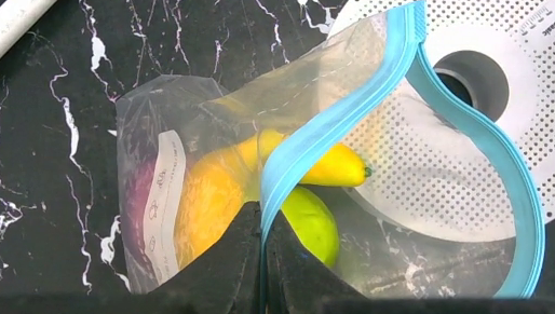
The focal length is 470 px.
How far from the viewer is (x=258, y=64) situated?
1.242 feet

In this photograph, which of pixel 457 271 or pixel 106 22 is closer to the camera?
pixel 457 271

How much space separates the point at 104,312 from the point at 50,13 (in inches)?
16.38

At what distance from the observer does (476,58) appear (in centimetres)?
31.8

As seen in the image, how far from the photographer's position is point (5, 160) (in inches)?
14.81

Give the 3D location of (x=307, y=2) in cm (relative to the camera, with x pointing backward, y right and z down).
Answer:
(-38.3, 2.4, -12.6)

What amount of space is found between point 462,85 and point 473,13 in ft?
0.211

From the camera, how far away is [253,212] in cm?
13.4

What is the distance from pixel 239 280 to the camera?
3.39 inches

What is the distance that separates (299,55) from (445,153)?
0.465ft

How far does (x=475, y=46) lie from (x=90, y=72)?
29.4 cm

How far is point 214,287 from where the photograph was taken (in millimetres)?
81

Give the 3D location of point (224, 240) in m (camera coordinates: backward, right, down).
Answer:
(-0.110, -0.013, 0.020)

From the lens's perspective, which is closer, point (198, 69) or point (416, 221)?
point (416, 221)

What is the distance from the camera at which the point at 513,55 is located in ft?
1.018

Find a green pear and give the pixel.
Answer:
(313, 222)

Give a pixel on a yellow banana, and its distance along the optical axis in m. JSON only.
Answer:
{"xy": [329, 168], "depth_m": 0.254}

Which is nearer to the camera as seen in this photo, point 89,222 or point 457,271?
point 457,271

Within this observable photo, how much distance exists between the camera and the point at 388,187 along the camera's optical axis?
305 millimetres
